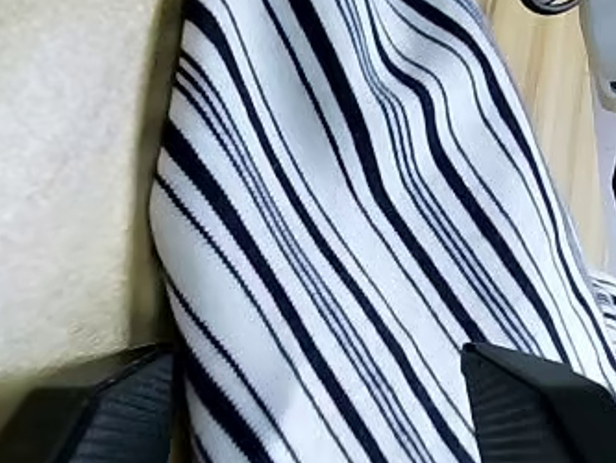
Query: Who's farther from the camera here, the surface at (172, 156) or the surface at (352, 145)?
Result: the surface at (352, 145)
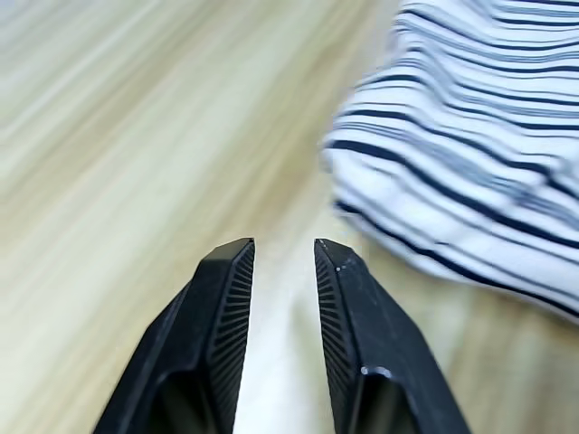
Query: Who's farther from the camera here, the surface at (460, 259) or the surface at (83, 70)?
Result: the surface at (83, 70)
